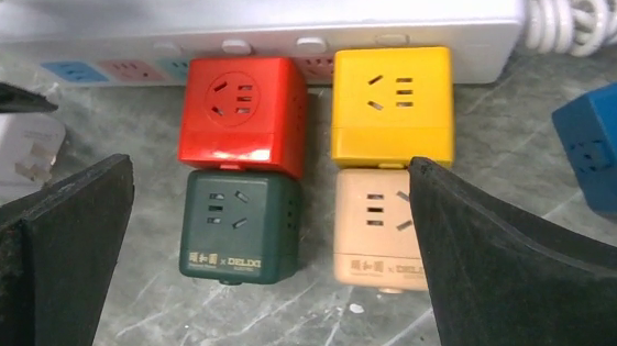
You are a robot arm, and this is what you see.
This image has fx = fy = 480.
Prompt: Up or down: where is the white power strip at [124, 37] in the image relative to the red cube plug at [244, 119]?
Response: Up

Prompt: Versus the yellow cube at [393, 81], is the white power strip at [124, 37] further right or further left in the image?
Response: Left

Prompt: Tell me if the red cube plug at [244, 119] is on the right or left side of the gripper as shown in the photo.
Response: Left

